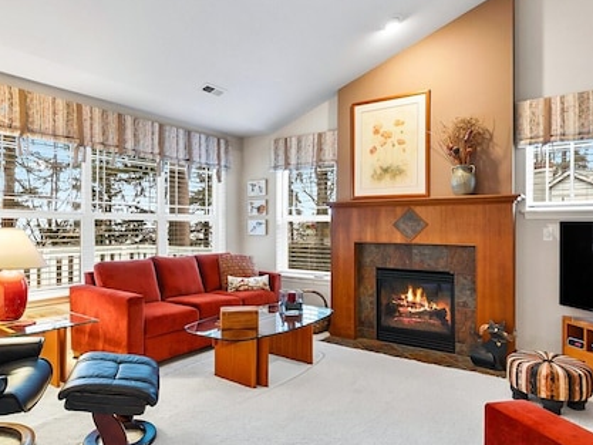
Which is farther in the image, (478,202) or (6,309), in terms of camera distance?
(478,202)

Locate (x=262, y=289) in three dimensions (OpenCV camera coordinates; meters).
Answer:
(-0.39, 0.75, 4.69)

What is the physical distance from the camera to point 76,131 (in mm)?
3909

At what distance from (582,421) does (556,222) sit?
1.69 m

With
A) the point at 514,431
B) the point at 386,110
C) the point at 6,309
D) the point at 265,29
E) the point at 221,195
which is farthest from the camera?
the point at 221,195

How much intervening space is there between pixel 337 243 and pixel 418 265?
88 centimetres

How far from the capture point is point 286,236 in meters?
5.57

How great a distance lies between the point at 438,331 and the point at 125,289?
9.97 ft

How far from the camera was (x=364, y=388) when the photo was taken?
10.3 ft

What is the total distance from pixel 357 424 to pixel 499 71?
10.7 ft

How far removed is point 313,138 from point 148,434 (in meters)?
3.76

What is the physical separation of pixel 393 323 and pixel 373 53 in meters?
2.78

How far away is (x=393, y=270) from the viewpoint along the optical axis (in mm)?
4425

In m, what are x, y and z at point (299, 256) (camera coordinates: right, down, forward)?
(0.02, 0.45, 5.47)

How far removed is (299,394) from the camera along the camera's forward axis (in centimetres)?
298

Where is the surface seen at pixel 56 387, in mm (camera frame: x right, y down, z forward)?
(-1787, 1225, 3004)

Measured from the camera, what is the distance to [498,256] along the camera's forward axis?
150 inches

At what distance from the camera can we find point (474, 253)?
398cm

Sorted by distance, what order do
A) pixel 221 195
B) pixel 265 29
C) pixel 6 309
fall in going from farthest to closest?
pixel 221 195 > pixel 265 29 > pixel 6 309

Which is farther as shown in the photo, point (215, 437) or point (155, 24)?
point (155, 24)

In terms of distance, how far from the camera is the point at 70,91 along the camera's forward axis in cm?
393

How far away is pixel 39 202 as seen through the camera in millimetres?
3729

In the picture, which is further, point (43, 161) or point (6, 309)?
point (43, 161)
